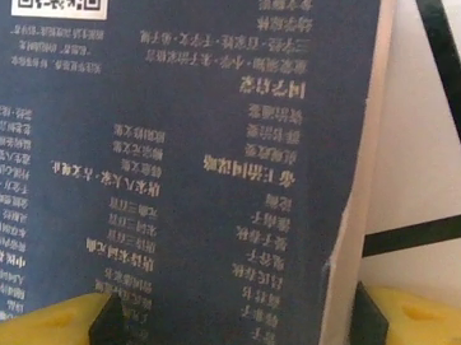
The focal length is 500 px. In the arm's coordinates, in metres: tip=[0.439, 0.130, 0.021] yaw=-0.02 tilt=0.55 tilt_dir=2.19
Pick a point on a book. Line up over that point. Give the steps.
Book: pixel (136, 65)
Where the gripper would land: (234, 318)
Error right in the picture: about -0.016 m
Error up in the picture: about 0.048 m
Picture right, in the arm's axes = (cos(yaw), sin(yaw)) = (cos(-0.02), sin(-0.02)) = (1.000, -0.020)
Picture up, in the arm's axes = (-sin(yaw), cos(yaw)) = (0.020, 1.000)
Move = error right * picture right + error up * picture up = -0.016 * (1.000, -0.020) + 0.048 * (0.020, 1.000) = (-0.015, 0.048) m
Goal = tip + move = (0.439, 0.130) + (-0.015, 0.048) = (0.424, 0.178) m
Distance to move = sqrt((-0.015)^2 + 0.048^2) = 0.050 m
Lined up already (within 0.02 m)? 0.050 >= 0.02, so no
